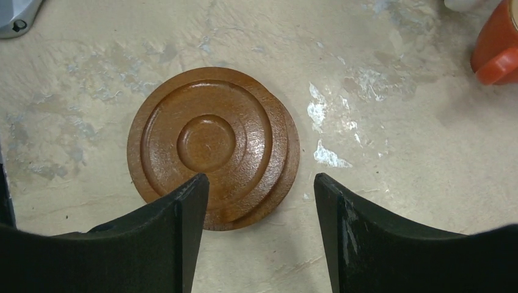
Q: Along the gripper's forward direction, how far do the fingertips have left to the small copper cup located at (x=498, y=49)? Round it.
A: ~3 inches
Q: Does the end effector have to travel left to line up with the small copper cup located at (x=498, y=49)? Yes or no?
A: no
